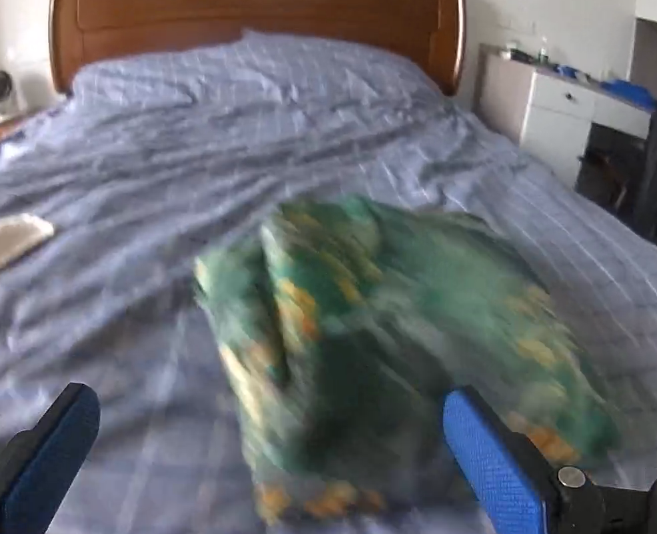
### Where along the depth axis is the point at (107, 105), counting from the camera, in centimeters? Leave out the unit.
109

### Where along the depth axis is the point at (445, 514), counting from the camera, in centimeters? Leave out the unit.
23

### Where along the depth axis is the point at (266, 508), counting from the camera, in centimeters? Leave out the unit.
22

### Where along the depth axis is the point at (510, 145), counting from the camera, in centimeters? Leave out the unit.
112

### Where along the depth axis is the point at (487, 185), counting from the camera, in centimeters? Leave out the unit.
77

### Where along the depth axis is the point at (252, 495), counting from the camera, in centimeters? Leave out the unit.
24

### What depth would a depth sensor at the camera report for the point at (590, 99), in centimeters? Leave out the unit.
144

